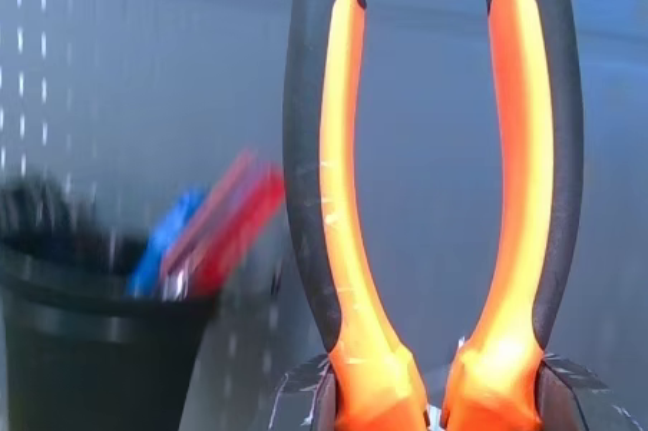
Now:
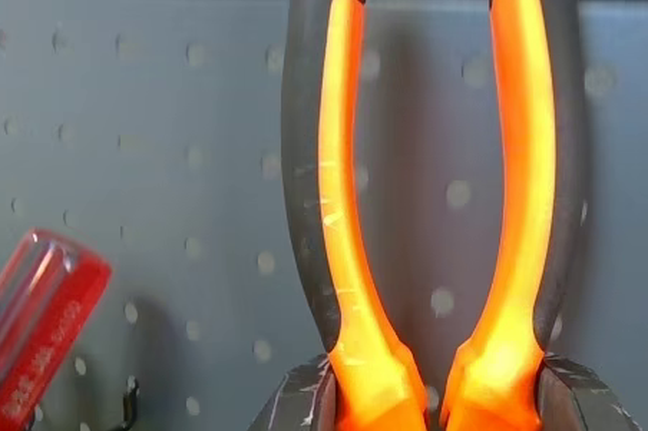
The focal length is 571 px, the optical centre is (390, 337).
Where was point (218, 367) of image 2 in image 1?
hidden
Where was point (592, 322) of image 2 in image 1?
[586, 255]
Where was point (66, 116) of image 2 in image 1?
[263, 90]
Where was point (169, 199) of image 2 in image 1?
hidden
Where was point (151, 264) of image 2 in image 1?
hidden
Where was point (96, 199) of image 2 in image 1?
[274, 148]
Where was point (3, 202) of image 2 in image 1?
[205, 143]
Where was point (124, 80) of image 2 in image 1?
hidden
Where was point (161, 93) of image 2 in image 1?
hidden
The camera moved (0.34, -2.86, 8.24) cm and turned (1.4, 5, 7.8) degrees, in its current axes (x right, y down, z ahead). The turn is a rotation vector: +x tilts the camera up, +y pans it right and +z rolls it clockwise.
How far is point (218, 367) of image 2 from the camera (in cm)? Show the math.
Same point in image 1: hidden, so can't triangulate
Depth ≈ 16.8 cm
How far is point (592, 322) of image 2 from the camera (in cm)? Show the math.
Same point in image 1: (586, 255)
Lens distortion: small
With the camera's turn undone = (586, 255) rotated by (-1.4, -5, -7.8) degrees = (520, 249)
Disparity in y = 249 - 322 = -73 px
Pixels from centre = 249 - 337 = -88 px
Depth = (focal length * move down - pixels from centre * move ahead) / disparity = (571 * (-2.86) - (-88) * 8.24) / (-73) = (-1633.06 - (-725.12)) / (-73) = -907.94 / (-73) = 12.4 cm
